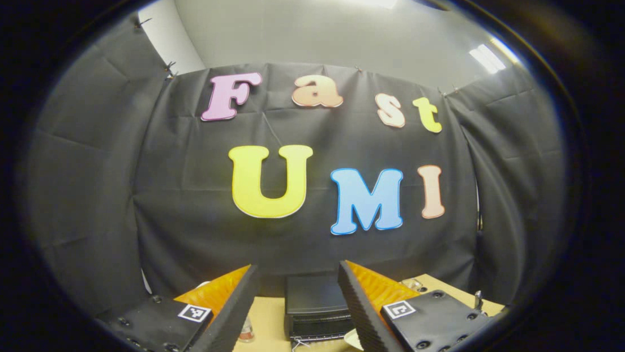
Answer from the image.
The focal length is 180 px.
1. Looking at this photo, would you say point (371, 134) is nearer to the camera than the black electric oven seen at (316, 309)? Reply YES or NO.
NO
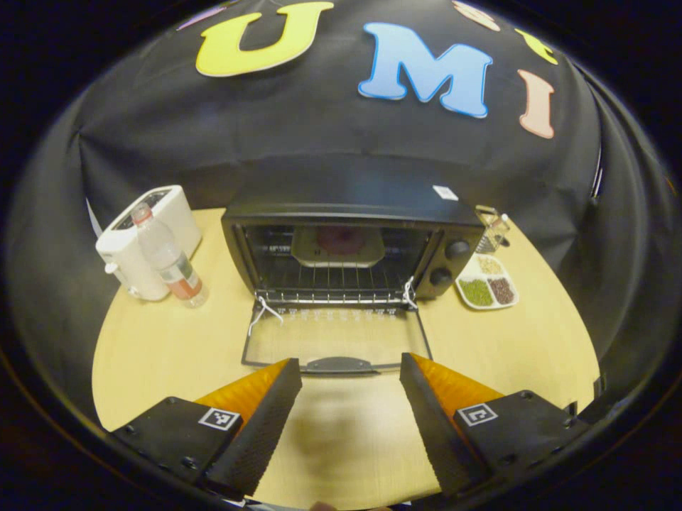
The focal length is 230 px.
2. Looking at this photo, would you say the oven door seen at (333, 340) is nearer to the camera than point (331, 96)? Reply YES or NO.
YES
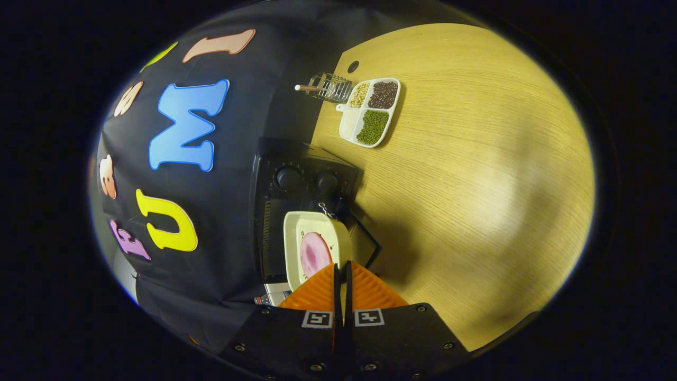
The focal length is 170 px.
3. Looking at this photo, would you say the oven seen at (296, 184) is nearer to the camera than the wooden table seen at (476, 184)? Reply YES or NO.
NO
